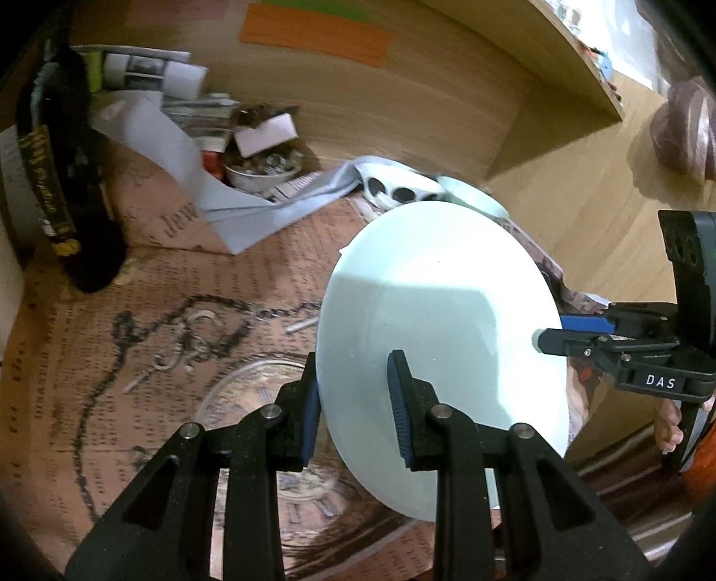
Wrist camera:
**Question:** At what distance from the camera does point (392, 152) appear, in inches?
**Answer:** 16.9 inches

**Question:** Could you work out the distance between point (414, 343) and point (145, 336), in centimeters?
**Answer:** 18.9 centimeters

